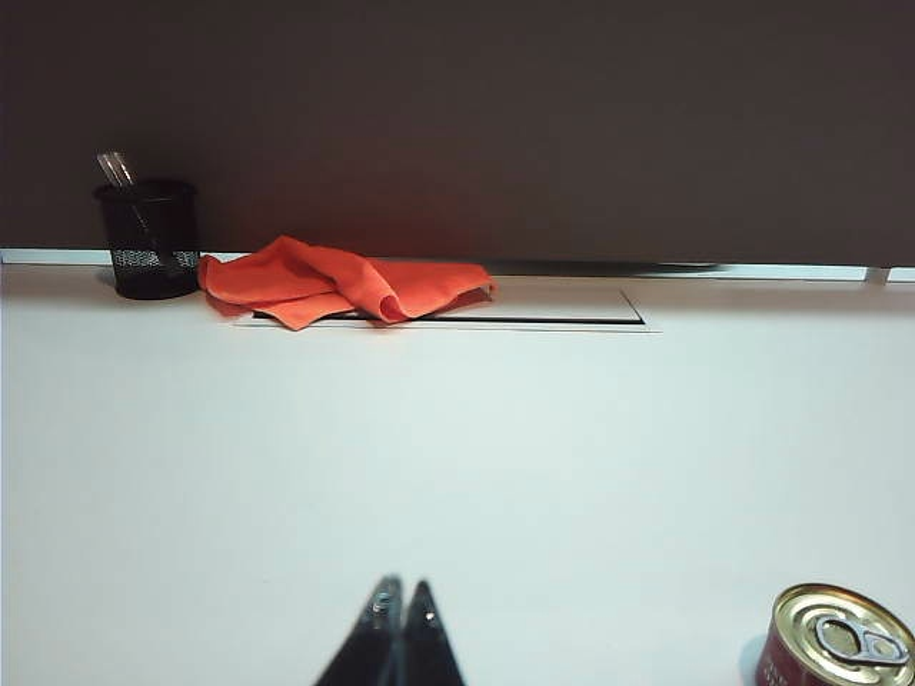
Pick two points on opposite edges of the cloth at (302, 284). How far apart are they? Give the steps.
Real span ≈ 26.1 cm
Opposite edges: (199, 269), (448, 306)
Span in pixels = √((448 − 199)² + (306 − 269)²) = 252 px
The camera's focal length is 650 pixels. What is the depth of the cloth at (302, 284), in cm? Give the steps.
Distance from the camera = focal length × real span ÷ span in pixels = 650 × 26.1 ÷ 252 = 67.3 cm
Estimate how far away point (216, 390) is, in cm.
48.8
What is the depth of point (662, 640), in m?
0.30
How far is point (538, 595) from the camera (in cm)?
32.0
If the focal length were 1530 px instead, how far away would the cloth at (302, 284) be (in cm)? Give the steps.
Distance from the camera = focal length × real span ÷ span in pixels = 1530 × 26.1 ÷ 252 = 158.5 cm
